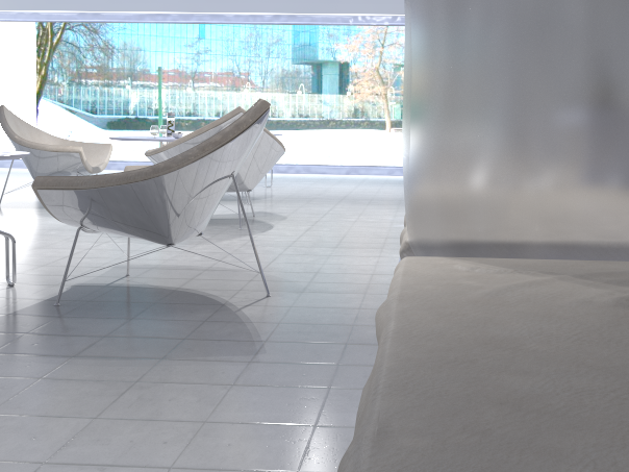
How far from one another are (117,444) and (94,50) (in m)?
12.3

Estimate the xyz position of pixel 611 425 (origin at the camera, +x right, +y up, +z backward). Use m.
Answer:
(0.27, -0.18, -0.85)

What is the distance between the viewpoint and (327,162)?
13331 millimetres

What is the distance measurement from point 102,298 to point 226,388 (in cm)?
130

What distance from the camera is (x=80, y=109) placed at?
13.7 m

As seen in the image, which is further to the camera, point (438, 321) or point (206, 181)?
point (206, 181)

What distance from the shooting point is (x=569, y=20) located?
77.0 inches

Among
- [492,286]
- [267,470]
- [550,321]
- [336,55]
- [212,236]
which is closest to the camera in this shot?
[550,321]

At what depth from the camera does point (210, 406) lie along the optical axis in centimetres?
223

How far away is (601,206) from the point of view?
2.04 meters

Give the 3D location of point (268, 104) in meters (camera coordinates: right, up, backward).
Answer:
(-0.17, 0.50, -3.50)

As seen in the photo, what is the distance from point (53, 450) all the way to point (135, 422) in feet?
0.72

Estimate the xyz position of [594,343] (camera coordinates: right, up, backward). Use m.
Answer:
(0.36, -0.14, -1.17)

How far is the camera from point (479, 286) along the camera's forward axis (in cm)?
155

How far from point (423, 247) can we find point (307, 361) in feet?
2.46

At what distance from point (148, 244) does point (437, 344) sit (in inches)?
158

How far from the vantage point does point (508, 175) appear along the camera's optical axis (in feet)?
6.62

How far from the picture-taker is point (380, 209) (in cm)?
710

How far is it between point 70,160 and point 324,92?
22.9 feet

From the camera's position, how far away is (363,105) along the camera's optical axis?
13161 millimetres

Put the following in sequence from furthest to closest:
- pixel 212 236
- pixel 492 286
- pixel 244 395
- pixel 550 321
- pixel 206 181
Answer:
pixel 212 236 → pixel 206 181 → pixel 244 395 → pixel 492 286 → pixel 550 321

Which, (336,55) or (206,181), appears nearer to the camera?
(206,181)

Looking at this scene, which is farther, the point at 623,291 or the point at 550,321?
the point at 623,291
